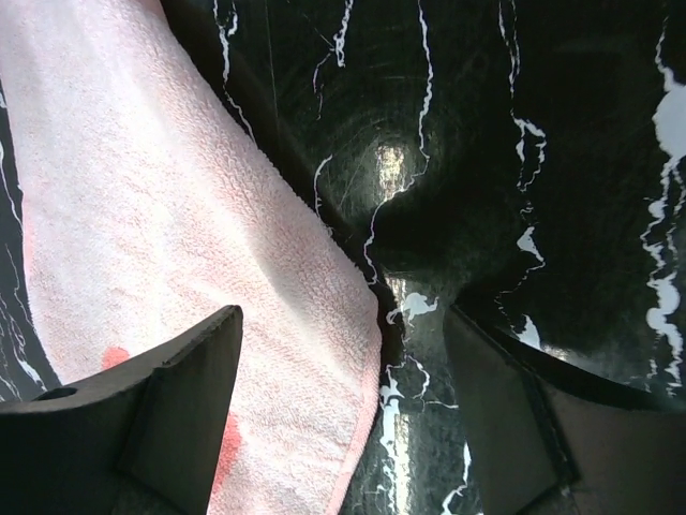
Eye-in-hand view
Q1. Is the gripper going to be short of the towel seen at 161,220 even after moving 0.03 m in the direction it points?
[a] Yes [b] No
A1. a

Q2. does the gripper need to shift left to line up with the towel seen at 161,220
[a] Yes [b] No
A2. a

